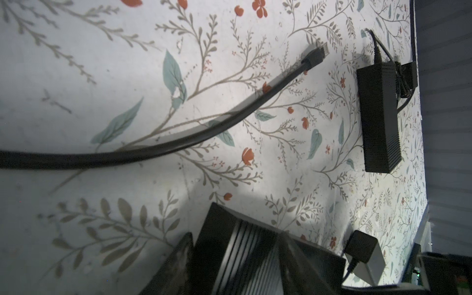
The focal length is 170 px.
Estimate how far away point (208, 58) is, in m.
0.105
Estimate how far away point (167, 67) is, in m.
0.091
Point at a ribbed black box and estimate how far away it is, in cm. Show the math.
Pixel: (376, 76)
Edges: (375, 64), (383, 172)
Apparent size = sqrt((383 - 375)**2 + (172 - 64)**2) = 108 px
Real size ~ 13.8 cm
Distance from the camera = focal length * real size / apparent size = 170 * 13.8 / 108 = 21.7 cm
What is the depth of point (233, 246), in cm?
8.4
